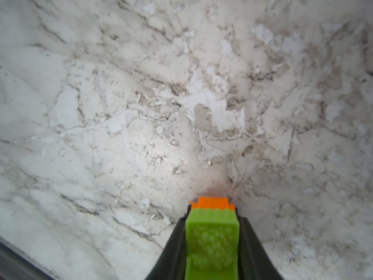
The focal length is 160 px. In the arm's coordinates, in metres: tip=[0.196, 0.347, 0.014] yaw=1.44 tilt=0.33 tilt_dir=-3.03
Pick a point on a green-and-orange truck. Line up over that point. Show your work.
Green-and-orange truck: at (212, 232)
Where the gripper would land: (209, 228)
Gap right in the picture ≈ 0.003 m
Gap up in the picture ≈ 0.010 m, after correcting for the viewing angle (in raw pixels, the point is below the landing spot)
Picture right, in the arm's axes = (cos(yaw), sin(yaw)) = (cos(1.44), sin(1.44)) = (0.130, 0.991)
Picture up, in the arm's axes = (-sin(yaw), cos(yaw)) = (-0.991, 0.130)
Move = gap right × picture right + gap up × picture up = 0.003 × (0.130, 0.991) + 0.010 × (-0.991, 0.130) = (-0.010, 0.004) m
Goal = tip + move = (0.196, 0.347) + (-0.010, 0.004) = (0.186, 0.351) m
Distance to move = √((-0.010)² + 0.004²) = 0.011 m
Lined up before the move (within 0.02 m)? 0.011 < 0.02, so yes
